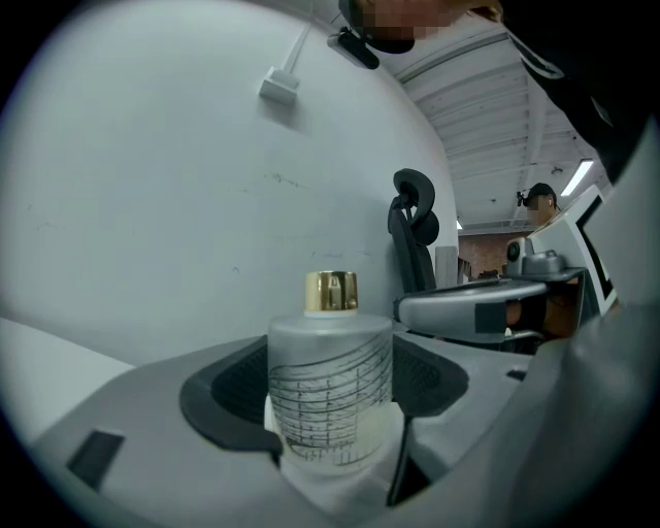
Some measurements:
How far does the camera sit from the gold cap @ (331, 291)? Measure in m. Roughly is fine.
0.07
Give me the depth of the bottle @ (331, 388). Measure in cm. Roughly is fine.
6
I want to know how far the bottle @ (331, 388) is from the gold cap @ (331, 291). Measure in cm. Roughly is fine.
4
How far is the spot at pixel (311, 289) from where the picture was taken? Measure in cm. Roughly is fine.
8
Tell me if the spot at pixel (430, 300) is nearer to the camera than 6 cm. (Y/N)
N
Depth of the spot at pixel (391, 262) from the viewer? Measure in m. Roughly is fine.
0.49
